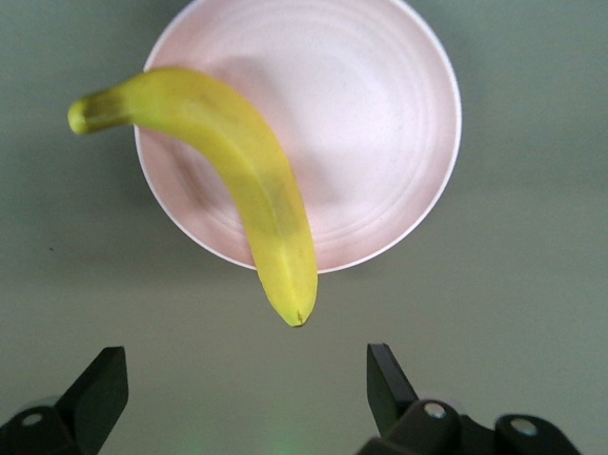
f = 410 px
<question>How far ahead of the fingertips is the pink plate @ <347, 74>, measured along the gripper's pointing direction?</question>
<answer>9.4 centimeters.</answer>
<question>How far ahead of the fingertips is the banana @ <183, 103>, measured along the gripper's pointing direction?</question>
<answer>7.3 centimeters.</answer>
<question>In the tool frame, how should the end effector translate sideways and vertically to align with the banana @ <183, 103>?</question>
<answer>Aligning the claw with the banana @ <183, 103> in the end effector's frame takes 3.8 centimeters to the left and 10.8 centimeters up.</answer>
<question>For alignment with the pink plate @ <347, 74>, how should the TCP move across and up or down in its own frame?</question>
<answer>Shift 5.6 centimeters to the right and 12.8 centimeters up.</answer>
